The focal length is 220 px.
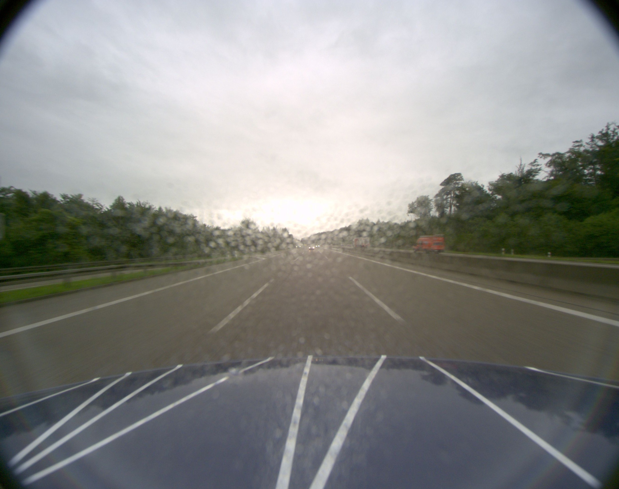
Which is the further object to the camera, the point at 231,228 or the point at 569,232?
the point at 231,228

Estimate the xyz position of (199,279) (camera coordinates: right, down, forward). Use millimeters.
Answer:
(-5892, 1703, 11536)

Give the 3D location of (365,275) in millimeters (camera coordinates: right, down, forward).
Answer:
(2854, 1475, 11356)

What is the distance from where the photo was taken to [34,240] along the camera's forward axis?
1868 centimetres

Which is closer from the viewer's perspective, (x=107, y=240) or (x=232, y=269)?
(x=232, y=269)

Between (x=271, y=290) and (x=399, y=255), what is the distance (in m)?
14.0

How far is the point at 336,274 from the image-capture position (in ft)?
38.9

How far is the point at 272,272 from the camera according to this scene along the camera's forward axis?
13356 mm

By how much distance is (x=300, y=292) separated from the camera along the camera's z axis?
772cm

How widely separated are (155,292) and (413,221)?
275 ft

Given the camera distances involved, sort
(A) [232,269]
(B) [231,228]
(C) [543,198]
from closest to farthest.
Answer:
(A) [232,269] < (C) [543,198] < (B) [231,228]

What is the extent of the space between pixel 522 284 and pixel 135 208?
52.6 m

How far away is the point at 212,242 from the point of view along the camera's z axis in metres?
47.3

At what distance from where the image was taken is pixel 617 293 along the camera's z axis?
210 inches

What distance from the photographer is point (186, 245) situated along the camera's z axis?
36.4 m

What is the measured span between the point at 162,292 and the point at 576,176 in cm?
9857

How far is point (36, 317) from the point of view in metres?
5.54

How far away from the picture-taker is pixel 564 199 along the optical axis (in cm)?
4445

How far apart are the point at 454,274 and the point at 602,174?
7156cm

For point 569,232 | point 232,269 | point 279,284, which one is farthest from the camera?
point 569,232

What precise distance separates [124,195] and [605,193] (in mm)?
98543

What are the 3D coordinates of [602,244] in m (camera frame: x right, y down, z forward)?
(38.14, -0.26, 28.38)

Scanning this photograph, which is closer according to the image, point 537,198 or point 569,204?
point 569,204
